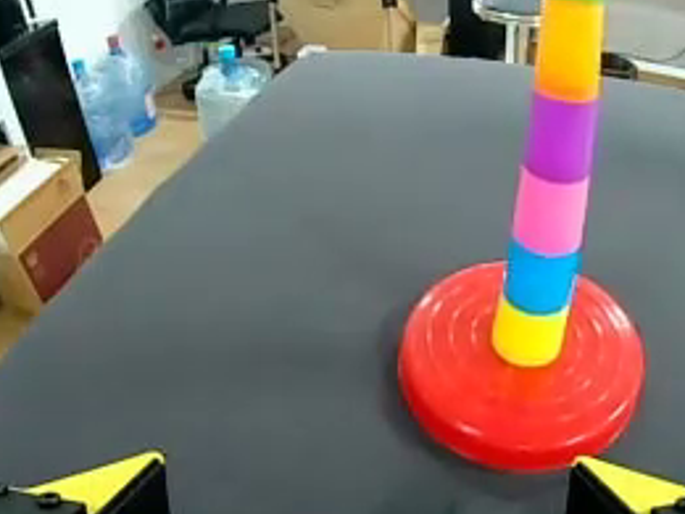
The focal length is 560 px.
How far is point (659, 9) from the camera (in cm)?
254.7
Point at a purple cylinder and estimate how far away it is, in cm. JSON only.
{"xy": [562, 127], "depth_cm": 26.8}
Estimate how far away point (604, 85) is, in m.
0.85
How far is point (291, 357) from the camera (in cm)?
41.6
